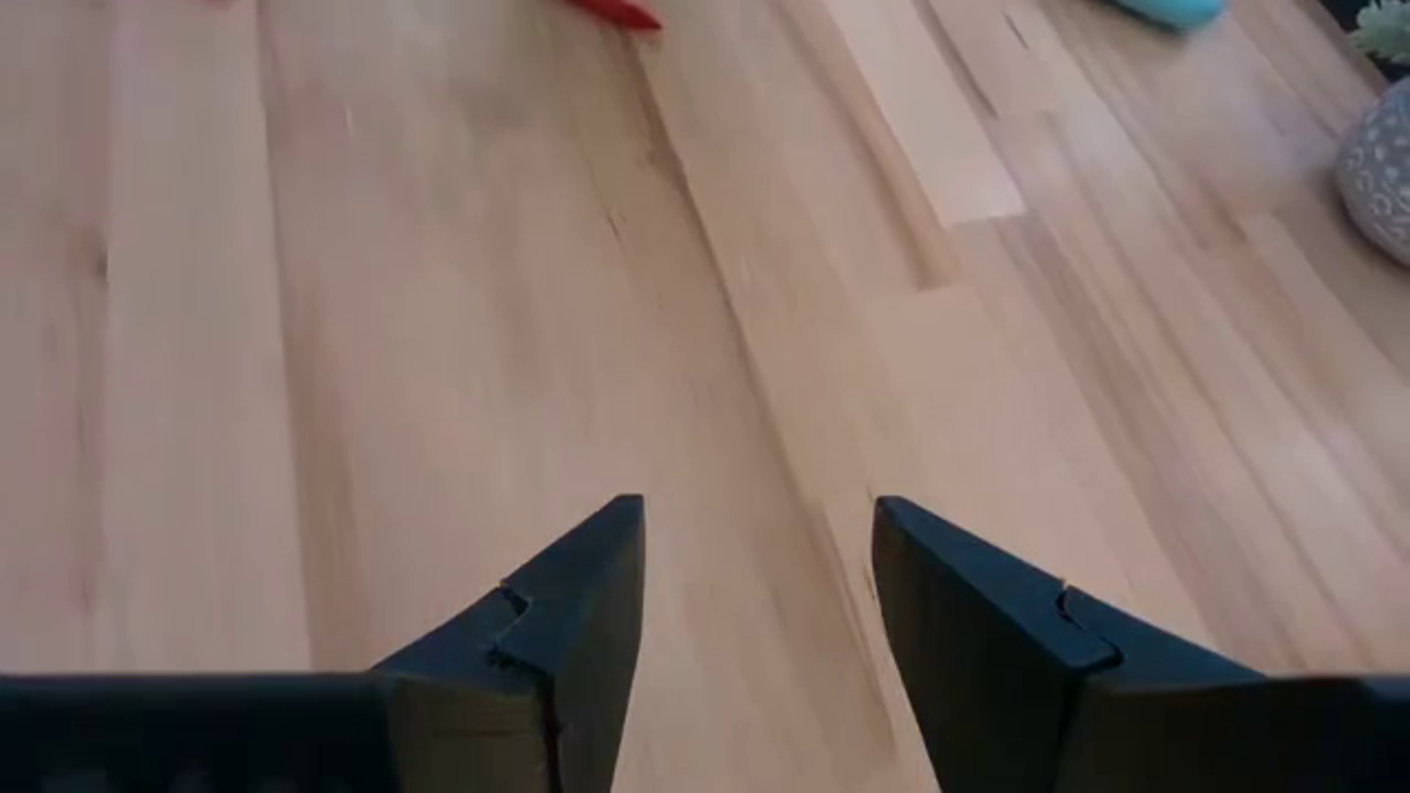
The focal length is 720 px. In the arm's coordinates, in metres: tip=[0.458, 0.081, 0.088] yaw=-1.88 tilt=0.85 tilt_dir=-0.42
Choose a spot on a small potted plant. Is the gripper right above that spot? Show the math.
Small potted plant: at (1373, 168)
Where the gripper would land: (696, 633)
Offset right in the image ≈ 0.276 m
Offset up in the image ≈ 0.186 m
Image right, in the arm's axes = (cos(yaw), sin(yaw)) = (cos(-1.88), sin(-1.88)) = (-0.304, -0.953)
Image up, in the arm's axes = (-sin(yaw), cos(yaw)) = (0.953, -0.304)
Move = offset right × image right + offset up × image up = 0.276 × (-0.304, -0.953) + 0.186 × (0.953, -0.304) = (0.093, -0.320) m
Target = tip + move = (0.458, 0.081) + (0.093, -0.320) = (0.551, -0.239) m
Length of the move = √(0.093² + (-0.320)²) = 0.333 m
Lined up (within 0.02 m)? 0.333 ≥ 0.02, so no
